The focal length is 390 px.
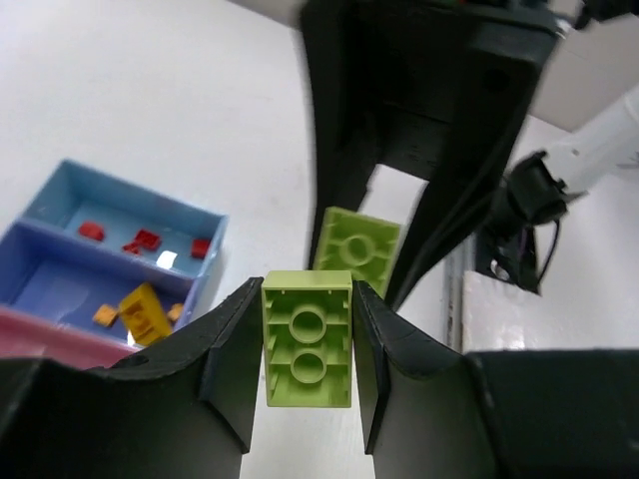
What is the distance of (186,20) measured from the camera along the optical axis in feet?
1.981

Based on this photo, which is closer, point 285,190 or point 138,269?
point 138,269

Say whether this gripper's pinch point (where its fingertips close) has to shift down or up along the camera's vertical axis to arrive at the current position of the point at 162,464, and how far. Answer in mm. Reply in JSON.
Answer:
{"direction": "down", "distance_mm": 18}

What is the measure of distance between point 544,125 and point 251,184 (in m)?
0.622

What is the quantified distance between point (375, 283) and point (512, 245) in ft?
1.670

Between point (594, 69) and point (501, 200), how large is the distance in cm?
35.2

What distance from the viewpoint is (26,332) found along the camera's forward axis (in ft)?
1.153

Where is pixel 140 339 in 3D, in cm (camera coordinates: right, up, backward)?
(-17.7, -9.2, -37.7)

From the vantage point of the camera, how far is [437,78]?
0.475 feet

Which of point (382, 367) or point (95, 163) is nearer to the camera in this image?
point (382, 367)

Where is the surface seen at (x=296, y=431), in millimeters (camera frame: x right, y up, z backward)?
(-27, -192, -401)

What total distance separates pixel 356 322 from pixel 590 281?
66.4 cm

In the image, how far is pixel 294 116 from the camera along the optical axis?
587 millimetres

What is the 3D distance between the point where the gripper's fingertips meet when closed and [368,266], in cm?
3.3

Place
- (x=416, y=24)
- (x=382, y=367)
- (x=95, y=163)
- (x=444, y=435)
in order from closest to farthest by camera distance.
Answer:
(x=444, y=435), (x=382, y=367), (x=416, y=24), (x=95, y=163)

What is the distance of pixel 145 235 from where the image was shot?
1.395 feet

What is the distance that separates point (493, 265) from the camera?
57.5 centimetres

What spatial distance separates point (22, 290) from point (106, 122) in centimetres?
22.8

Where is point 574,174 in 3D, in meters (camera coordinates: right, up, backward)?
(0.298, 0.084, -0.457)

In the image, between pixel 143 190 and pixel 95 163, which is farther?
pixel 95 163

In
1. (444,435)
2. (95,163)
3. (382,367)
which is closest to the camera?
(444,435)

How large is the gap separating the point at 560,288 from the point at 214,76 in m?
0.617

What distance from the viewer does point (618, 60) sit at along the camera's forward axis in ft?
2.167

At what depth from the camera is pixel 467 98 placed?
125mm

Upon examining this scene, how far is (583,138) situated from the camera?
0.443 metres

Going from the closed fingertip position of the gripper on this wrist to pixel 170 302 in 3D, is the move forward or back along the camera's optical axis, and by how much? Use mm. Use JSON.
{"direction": "forward", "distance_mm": 258}

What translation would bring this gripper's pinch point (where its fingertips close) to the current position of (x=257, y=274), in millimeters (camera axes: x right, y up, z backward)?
(-71, -19, -311)
